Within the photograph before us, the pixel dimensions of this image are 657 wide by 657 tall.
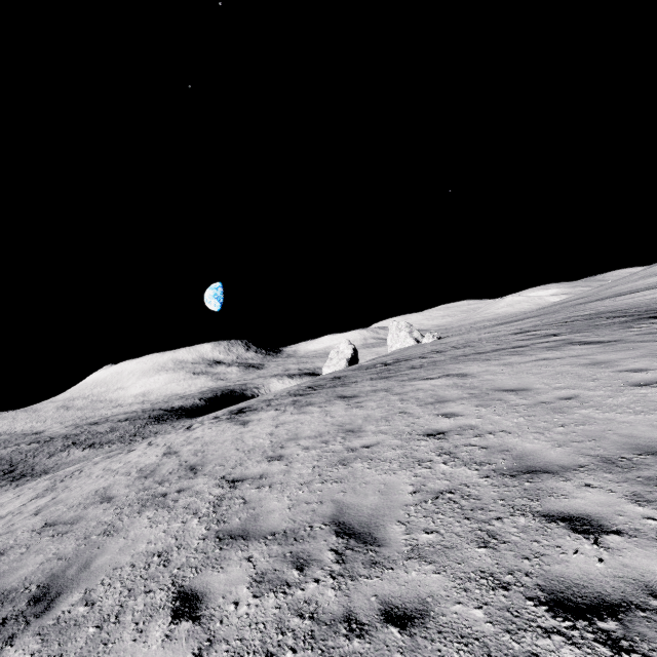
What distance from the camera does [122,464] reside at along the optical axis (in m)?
11.8

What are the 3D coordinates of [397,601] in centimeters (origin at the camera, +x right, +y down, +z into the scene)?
(61, 240, 289)

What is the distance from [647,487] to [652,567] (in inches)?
50.6

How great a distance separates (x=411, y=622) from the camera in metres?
2.66

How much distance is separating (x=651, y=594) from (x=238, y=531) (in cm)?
445

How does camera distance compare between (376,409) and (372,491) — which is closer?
(372,491)

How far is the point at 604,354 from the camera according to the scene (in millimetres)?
9016

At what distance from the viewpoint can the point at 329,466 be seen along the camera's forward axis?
6316 mm

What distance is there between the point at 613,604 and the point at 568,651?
57 centimetres

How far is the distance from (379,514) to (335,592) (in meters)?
1.28

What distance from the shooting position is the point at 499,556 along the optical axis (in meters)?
3.11

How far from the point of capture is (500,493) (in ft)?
13.5

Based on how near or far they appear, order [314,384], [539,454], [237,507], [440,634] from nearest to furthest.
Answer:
[440,634] < [539,454] < [237,507] < [314,384]

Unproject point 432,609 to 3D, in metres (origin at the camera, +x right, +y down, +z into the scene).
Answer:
(0.87, 2.33, 2.73)

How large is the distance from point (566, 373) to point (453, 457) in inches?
195

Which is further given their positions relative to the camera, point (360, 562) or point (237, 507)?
point (237, 507)

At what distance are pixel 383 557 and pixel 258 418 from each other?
1017 centimetres

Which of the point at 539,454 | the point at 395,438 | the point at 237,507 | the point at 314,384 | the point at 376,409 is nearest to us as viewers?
the point at 539,454

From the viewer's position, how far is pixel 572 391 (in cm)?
693

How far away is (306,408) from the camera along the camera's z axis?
1238 cm

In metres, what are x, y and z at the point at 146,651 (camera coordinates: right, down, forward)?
(-1.67, 2.96, 3.01)

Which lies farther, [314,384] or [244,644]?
[314,384]

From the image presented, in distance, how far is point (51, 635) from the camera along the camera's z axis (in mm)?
3510
